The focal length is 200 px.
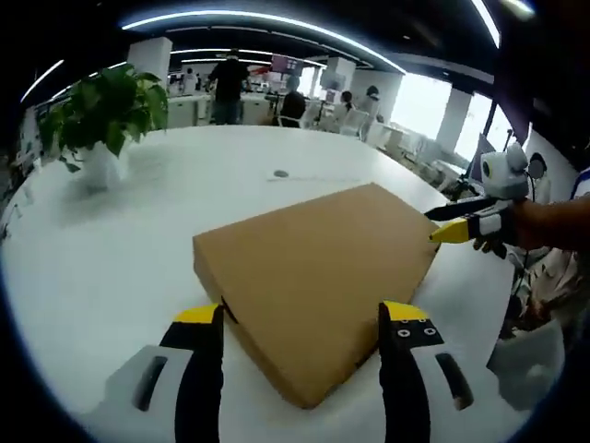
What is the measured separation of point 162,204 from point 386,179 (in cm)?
66.7

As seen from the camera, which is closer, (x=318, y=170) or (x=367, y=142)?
(x=318, y=170)

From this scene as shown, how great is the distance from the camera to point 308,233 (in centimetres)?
17.5

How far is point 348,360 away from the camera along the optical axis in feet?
0.309

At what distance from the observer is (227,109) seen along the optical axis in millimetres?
2230

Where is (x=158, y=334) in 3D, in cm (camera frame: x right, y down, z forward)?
(-15.6, 12.4, 13.9)

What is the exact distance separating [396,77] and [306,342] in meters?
6.565

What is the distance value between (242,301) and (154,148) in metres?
0.702

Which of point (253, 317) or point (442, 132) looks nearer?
point (253, 317)

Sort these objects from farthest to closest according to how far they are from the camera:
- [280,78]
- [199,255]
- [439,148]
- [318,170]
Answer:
[439,148], [280,78], [318,170], [199,255]

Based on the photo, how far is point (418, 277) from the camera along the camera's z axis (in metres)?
0.161

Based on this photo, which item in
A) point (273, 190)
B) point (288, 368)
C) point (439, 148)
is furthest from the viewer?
point (439, 148)

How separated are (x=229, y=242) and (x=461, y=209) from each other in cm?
32.6

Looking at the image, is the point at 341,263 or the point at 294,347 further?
the point at 341,263

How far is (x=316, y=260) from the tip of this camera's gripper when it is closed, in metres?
0.035

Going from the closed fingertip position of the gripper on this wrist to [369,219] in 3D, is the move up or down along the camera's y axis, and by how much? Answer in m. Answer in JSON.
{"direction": "up", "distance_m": 0.051}

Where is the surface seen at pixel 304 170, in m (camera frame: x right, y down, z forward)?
(0.007, -0.138, 0.534)

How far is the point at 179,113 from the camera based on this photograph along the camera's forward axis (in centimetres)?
213.2

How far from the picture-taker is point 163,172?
1.294ft

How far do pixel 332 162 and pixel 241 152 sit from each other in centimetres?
30.1

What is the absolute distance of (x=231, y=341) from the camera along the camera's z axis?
16.4 centimetres

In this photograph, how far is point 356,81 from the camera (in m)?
5.309

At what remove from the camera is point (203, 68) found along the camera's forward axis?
407.1 cm

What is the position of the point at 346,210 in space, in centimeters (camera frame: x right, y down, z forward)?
(5.1, -1.0, 22.2)

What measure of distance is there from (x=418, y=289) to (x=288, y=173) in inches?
15.76

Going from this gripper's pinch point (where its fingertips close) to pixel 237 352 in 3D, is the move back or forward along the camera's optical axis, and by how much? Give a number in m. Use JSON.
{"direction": "forward", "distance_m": 0.031}

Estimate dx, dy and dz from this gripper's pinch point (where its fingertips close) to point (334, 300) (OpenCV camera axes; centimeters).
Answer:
(2.5, 0.6, 0.2)
